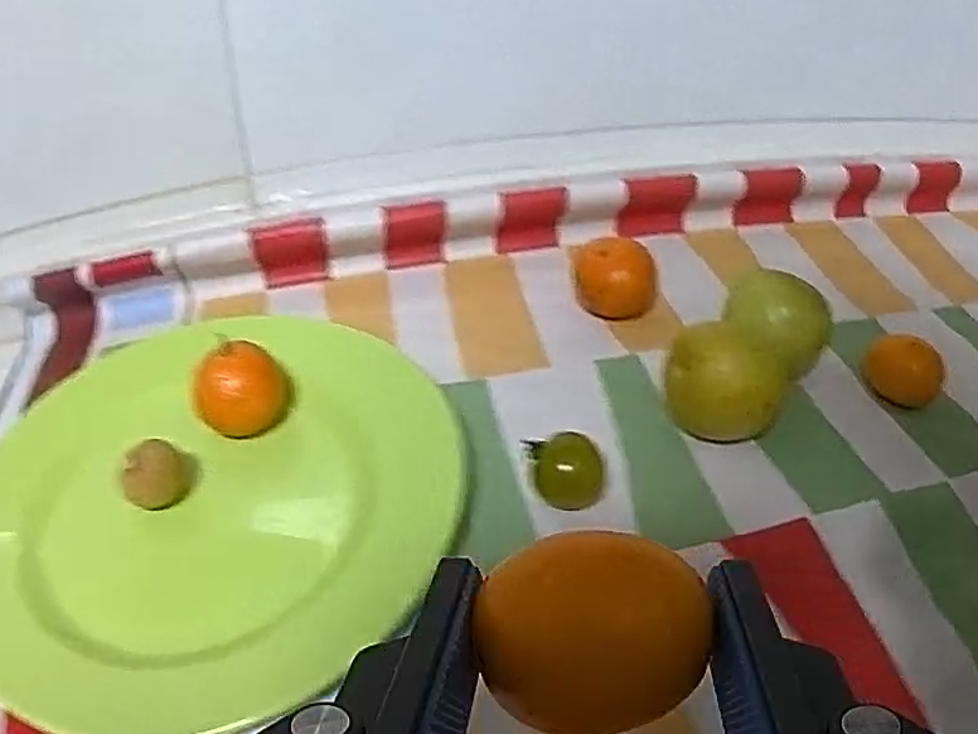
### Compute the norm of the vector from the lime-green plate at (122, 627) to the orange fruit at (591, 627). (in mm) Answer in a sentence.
The 3D distance between the lime-green plate at (122, 627) and the orange fruit at (591, 627) comes to 215 mm.

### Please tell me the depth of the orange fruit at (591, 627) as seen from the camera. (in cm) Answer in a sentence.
The orange fruit at (591, 627) is at a depth of 10.0 cm.

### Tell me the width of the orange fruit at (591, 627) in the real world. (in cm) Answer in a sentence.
The real width of the orange fruit at (591, 627) is roughly 3.4 cm.

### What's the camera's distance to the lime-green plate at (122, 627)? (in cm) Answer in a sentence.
Seen from the camera, the lime-green plate at (122, 627) lies at a depth of 22.7 cm.

